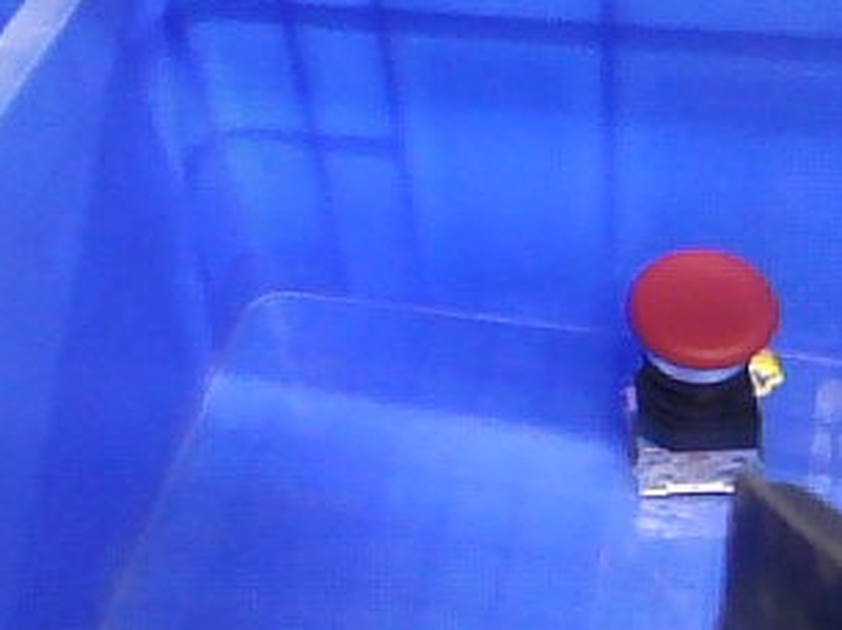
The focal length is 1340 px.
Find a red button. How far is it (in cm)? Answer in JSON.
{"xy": [700, 301], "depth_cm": 34.7}
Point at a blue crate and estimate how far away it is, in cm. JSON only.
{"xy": [235, 301], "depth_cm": 45.6}
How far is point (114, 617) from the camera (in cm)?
39.1
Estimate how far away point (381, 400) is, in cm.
43.1
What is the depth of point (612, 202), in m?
0.393
